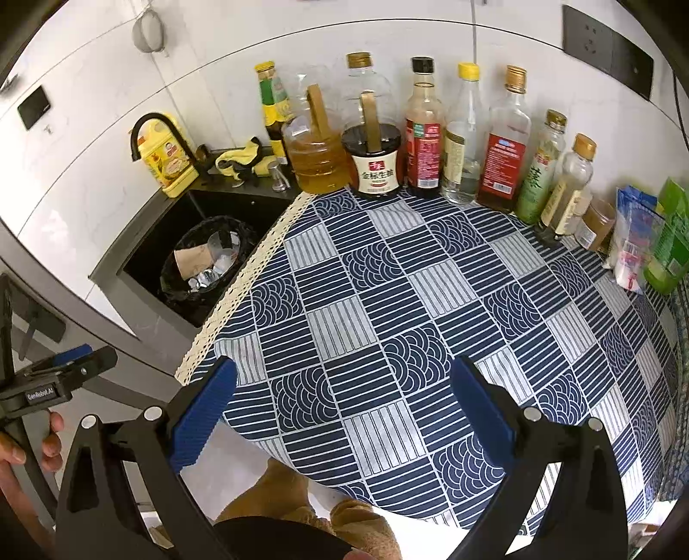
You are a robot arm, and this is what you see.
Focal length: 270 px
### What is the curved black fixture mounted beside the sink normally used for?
It is a faucet, used to supply water for washing and rinsing.

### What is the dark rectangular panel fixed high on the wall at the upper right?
An electrical outlet panel

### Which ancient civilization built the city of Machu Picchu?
The Inca

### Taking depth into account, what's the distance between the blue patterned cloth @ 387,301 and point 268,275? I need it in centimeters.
18.9 cm

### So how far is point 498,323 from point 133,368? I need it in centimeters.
105.4 cm

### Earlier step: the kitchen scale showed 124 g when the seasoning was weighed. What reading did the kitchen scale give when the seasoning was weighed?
124 g

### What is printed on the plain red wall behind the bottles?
The wall isn't red; it's white.

